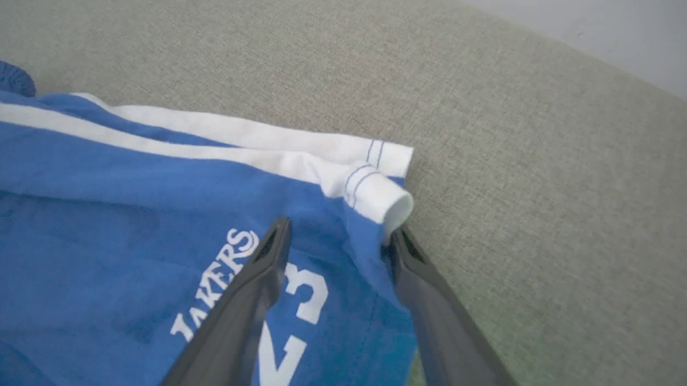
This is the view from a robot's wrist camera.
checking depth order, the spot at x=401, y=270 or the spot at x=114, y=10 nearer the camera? The spot at x=401, y=270
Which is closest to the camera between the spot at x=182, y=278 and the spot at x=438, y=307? The spot at x=438, y=307
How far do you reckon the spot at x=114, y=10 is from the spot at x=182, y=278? About 23.5 cm
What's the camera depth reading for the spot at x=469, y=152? About 14.0 cm
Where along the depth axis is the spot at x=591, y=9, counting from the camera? About 24.8 cm
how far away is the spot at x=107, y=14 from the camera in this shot About 20.1 cm
